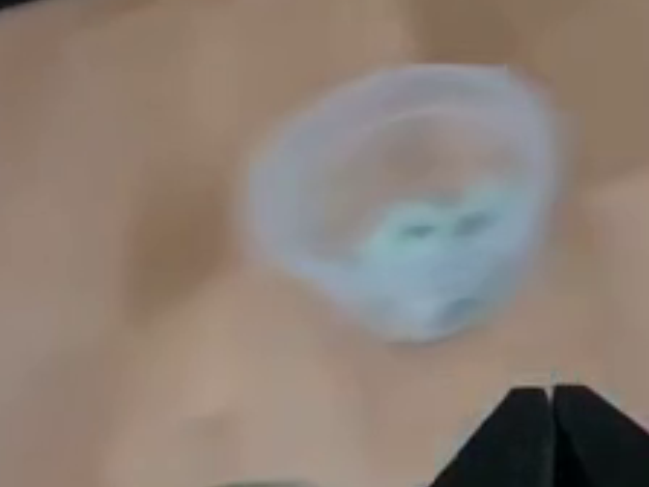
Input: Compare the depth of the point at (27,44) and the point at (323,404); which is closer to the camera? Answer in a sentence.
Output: From the camera's viewpoint, the closer of the point at (27,44) and the point at (323,404) is the point at (323,404).
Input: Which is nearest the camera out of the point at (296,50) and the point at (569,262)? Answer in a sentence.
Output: In the comparison between the point at (296,50) and the point at (569,262), the closer to the camera is the point at (569,262).
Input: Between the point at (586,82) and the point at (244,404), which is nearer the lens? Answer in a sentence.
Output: Comparing the point at (244,404) with the point at (586,82), the nearer to the camera is the point at (244,404).
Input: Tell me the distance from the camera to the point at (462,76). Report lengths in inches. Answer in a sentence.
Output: The depth at the point at (462,76) is 13.2 inches.
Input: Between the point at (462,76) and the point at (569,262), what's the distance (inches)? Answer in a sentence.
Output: The straight-line distance between the point at (462,76) and the point at (569,262) is 3.0 inches.
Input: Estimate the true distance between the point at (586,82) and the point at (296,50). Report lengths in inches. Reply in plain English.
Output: Straight-line distance, the point at (586,82) to the point at (296,50): 6.1 inches.
